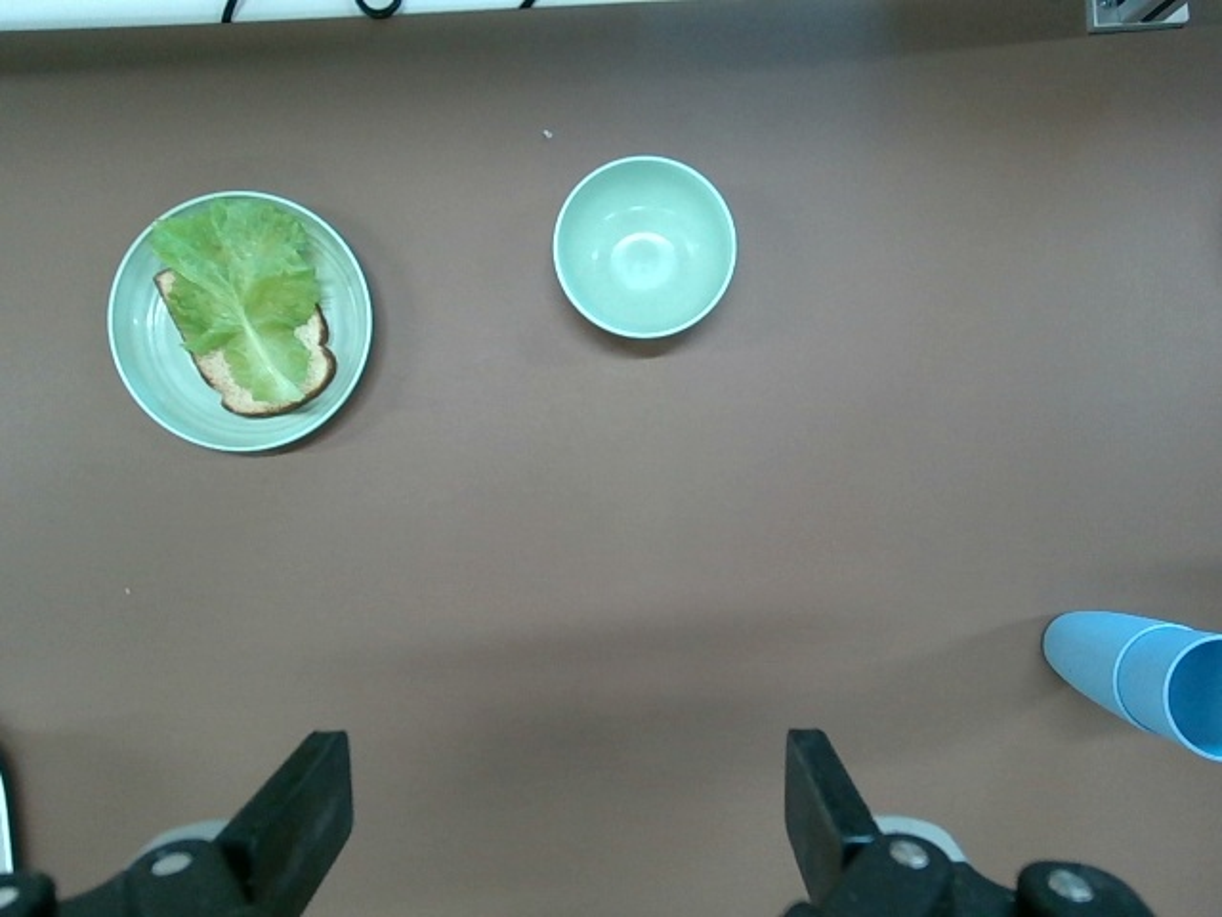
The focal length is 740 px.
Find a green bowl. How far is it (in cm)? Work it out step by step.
Location: (646, 247)
Edge pixels: (554, 247), (736, 247)
Apparent size = 736 - 554 = 182 px
True size ~ 13.5 cm
Depth = focal length * true size / apparent size = 740 * 13.5 / 182 = 54.9 cm
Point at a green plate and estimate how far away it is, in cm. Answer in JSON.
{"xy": [134, 373], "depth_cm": 56.3}
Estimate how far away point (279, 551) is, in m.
0.589
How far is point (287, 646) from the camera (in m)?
0.589
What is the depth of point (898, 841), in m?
0.107
